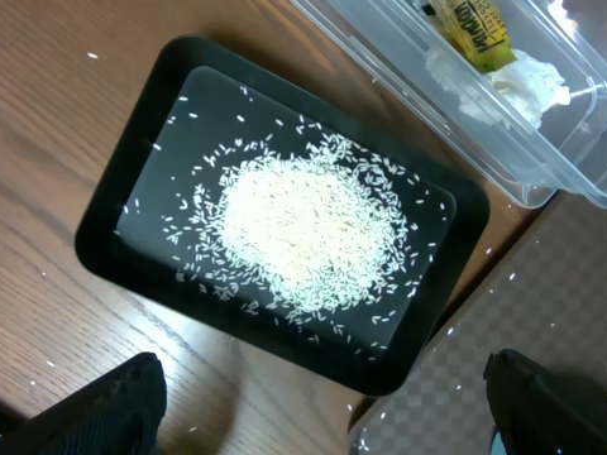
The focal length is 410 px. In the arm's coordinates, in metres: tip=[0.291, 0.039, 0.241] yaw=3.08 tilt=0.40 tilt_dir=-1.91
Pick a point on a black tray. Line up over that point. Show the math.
Black tray: at (361, 354)
Going straight down, the gripper lands at: (286, 247)
Offset right in the picture ≈ 0.065 m
Offset up in the picture ≈ -0.095 m
Picture right, in the arm's axes = (cos(yaw), sin(yaw)) = (cos(3.08), sin(3.08)) = (-0.998, 0.062)
Picture up, in the arm's axes = (-sin(yaw), cos(yaw)) = (-0.062, -0.998)
Move = offset right × picture right + offset up × picture up = 0.065 × (-0.998, 0.062) + (-0.095) × (-0.062, -0.998) = (-0.059, 0.099) m
Target = tip + move = (0.291, 0.039) + (-0.059, 0.099) = (0.232, 0.138) m
Length of the move = √((-0.059)² + 0.099²) = 0.115 m
Lined up before moving (within 0.02 m)? 0.115 ≥ 0.02, so no
